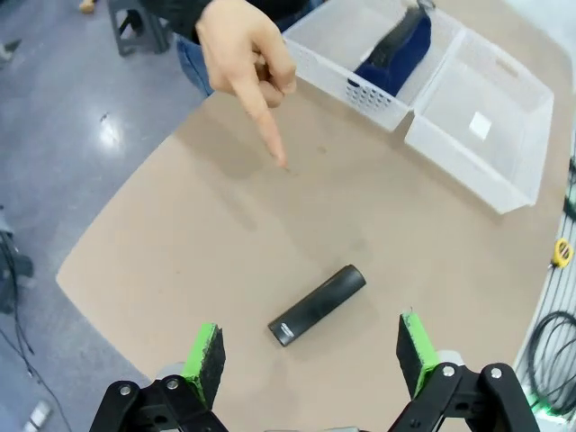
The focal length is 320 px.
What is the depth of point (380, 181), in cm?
42.8
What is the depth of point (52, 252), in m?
1.228
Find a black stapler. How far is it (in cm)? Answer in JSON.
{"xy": [318, 306], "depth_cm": 33.3}
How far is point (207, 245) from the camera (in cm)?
38.7
